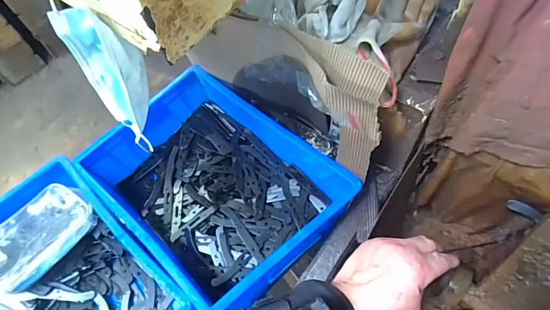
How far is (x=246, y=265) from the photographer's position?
0.598 meters

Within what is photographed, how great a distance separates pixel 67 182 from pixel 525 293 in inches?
29.61

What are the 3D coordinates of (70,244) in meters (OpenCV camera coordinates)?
(-0.357, 0.156, 0.621)

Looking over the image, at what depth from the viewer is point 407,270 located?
0.342 m

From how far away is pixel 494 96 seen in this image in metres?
0.377

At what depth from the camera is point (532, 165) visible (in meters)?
0.382

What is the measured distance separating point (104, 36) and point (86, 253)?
44.7 centimetres

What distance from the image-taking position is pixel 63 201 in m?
0.641

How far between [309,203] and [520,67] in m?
0.384

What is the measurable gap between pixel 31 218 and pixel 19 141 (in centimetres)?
127.1

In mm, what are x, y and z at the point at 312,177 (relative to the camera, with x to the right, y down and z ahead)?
(69, 42, 657)

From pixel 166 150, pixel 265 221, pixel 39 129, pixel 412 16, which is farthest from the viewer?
pixel 39 129

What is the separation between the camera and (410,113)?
1.616 feet

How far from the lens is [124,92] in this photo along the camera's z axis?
0.404 metres

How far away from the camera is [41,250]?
592mm

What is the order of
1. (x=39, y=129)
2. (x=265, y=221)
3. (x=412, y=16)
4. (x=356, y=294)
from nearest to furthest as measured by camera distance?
(x=356, y=294) → (x=412, y=16) → (x=265, y=221) → (x=39, y=129)

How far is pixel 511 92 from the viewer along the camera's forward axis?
36.3cm

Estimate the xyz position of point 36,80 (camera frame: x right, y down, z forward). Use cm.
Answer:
(-121.0, -37.8, 180.4)

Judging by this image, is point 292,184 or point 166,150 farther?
point 166,150

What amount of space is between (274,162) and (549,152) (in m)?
0.424

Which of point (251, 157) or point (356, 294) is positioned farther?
point (251, 157)

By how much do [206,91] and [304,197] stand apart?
306 mm

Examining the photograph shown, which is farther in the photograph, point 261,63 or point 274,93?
point 274,93
